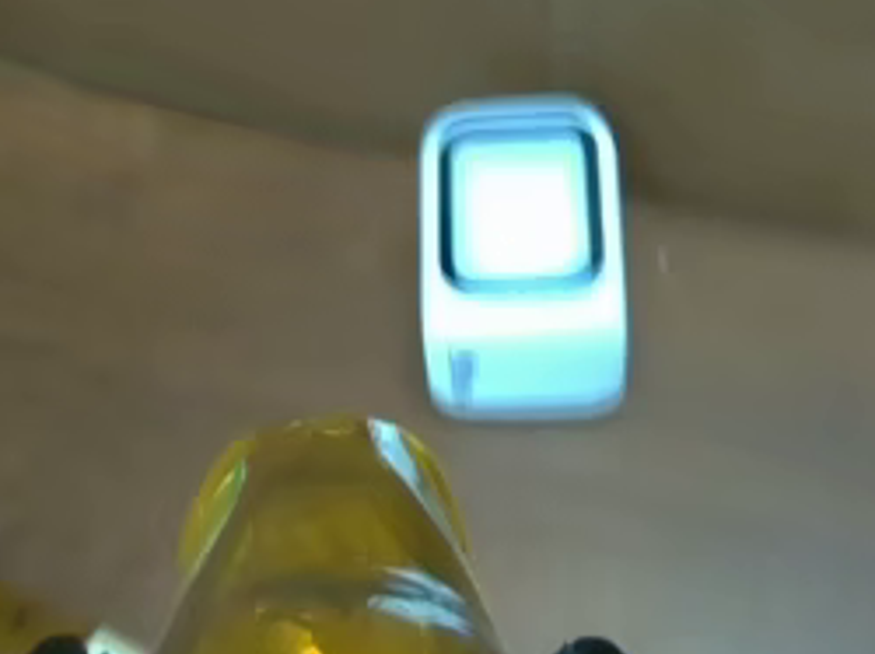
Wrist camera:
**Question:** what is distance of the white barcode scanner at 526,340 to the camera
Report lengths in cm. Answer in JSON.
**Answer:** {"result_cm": 49}

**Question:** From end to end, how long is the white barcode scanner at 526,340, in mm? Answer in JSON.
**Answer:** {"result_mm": 146}

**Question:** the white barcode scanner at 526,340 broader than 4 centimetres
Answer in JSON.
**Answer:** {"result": true}

